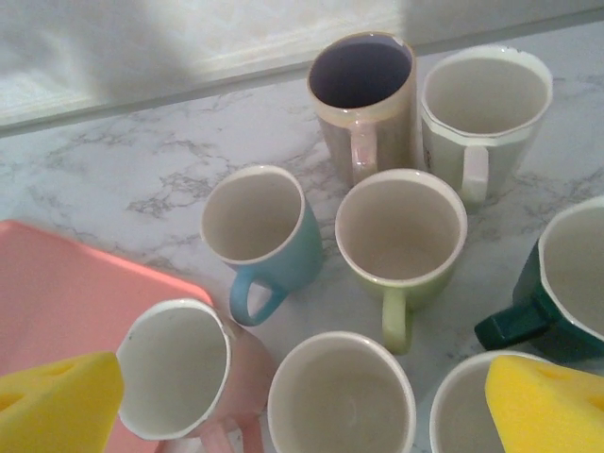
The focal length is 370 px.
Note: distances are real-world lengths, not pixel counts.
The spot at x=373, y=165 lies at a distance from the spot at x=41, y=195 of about 19.0 inches.
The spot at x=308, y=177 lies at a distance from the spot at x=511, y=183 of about 7.7 inches.
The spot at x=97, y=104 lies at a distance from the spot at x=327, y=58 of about 17.4 inches.
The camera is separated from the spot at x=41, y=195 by 20.3 inches.
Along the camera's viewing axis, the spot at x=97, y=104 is 22.9 inches out.
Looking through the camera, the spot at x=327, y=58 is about 12.1 inches away.
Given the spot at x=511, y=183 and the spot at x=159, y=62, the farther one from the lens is the spot at x=159, y=62.
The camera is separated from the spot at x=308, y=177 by 15.8 inches.
